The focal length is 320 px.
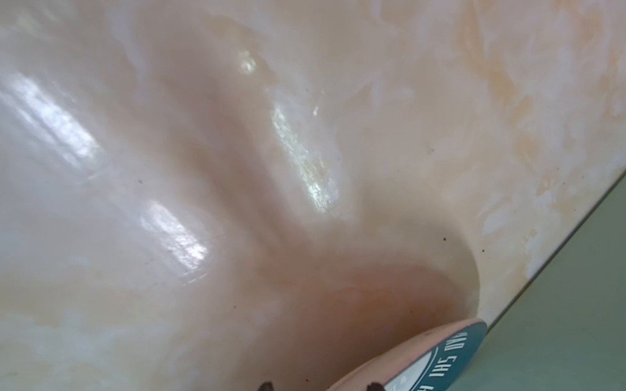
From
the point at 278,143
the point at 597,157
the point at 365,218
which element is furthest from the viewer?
the point at 597,157

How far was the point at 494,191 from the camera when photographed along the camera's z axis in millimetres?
137

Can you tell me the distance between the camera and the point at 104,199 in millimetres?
90

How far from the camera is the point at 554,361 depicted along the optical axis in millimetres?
159

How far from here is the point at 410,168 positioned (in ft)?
0.384

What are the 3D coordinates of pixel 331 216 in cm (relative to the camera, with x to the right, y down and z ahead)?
(0.7, 0.7, 11.6)

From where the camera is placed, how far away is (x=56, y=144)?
0.082 metres

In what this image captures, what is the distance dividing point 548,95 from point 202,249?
0.138 meters

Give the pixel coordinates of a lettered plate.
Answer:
(440, 360)

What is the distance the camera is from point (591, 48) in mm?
116

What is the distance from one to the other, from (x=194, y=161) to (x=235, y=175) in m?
0.012

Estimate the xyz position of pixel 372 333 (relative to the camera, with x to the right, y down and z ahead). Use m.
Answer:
(0.031, 0.067, 0.159)

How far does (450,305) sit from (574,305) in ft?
0.208

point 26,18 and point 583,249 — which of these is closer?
point 26,18

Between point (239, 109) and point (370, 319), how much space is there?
0.113 meters

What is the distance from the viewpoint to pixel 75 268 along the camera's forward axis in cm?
9.6

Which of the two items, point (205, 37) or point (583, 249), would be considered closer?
point (205, 37)

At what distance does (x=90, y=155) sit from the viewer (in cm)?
8.5
